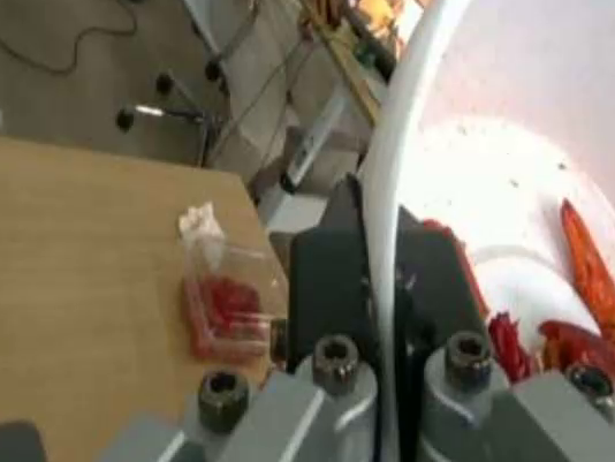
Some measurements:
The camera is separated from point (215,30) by 1.95 m.
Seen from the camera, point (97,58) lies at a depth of 2.37 m.
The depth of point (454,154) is 0.22 m.
